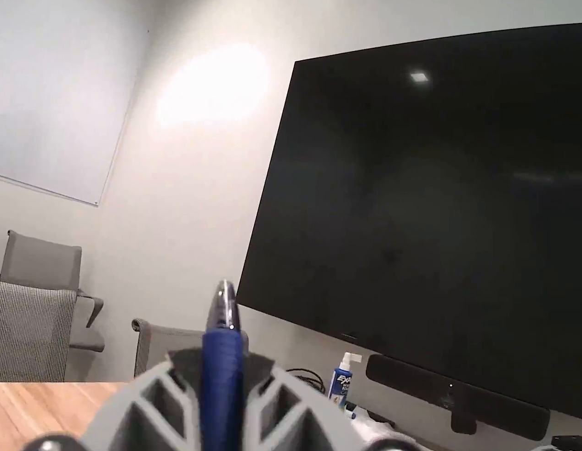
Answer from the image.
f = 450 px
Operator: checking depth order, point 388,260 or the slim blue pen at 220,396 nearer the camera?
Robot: the slim blue pen at 220,396
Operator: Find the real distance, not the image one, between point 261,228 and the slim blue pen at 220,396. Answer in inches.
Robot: 60in
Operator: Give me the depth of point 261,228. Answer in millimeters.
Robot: 1619mm
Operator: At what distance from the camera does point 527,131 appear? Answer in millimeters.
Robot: 1163mm
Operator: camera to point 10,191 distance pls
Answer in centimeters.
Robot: 221cm
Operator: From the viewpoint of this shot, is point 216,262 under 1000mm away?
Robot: no
